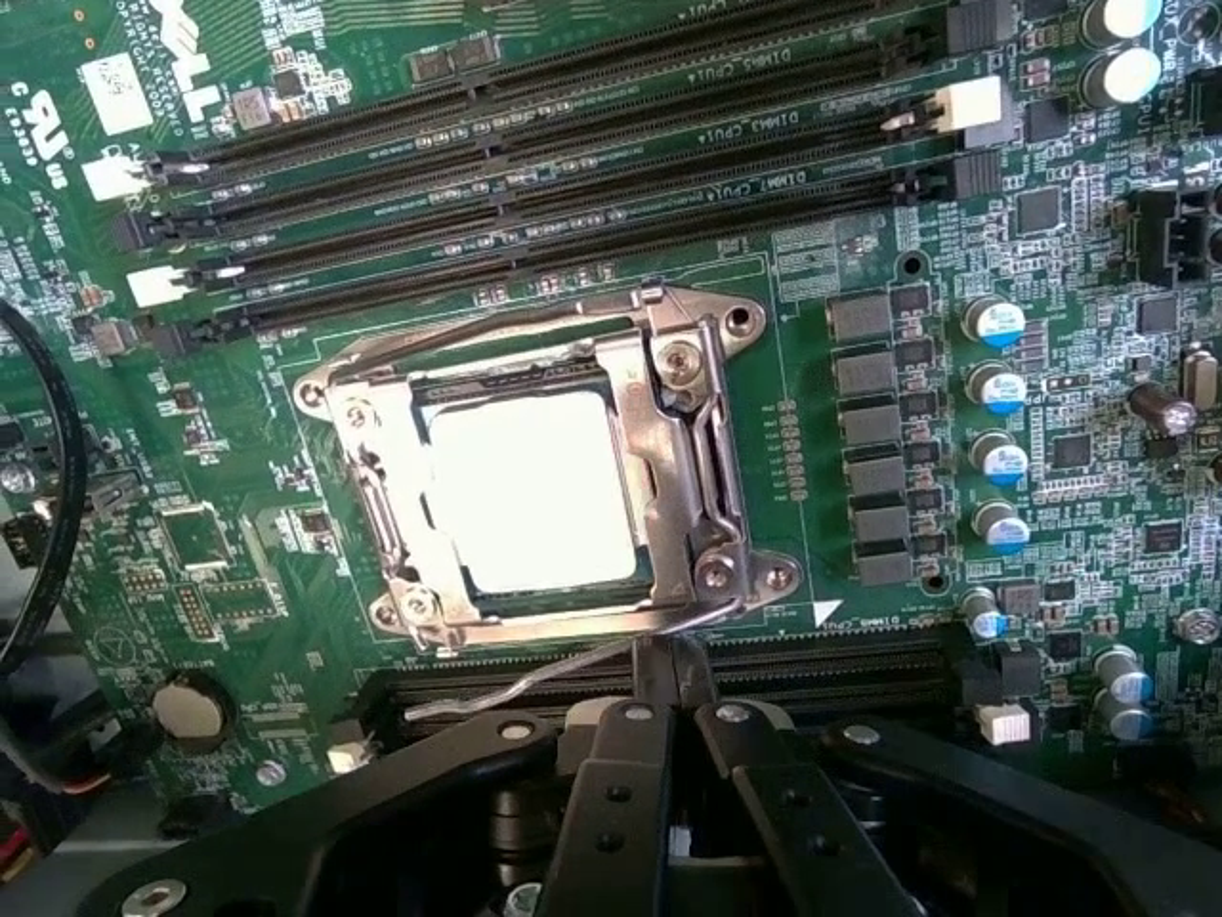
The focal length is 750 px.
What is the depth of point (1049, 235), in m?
0.13
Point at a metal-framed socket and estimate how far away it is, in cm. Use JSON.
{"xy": [709, 459], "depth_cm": 15.1}
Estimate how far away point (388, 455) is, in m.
0.16
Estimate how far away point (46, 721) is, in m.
0.24
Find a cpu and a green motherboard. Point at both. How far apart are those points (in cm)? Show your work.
Cpu: at (531, 490), depth: about 15.7 cm
Green motherboard: at (1070, 478), depth: about 14.6 cm
Gap across the image: about 10.6 cm
Depth gap = 15.7 - 14.6 = 1.1 cm
Straight-line distance = sqrt(gap across the image^2 + depth gap^2) = sqrt(10.6^2 + 1.1^2) = 10.7 cm
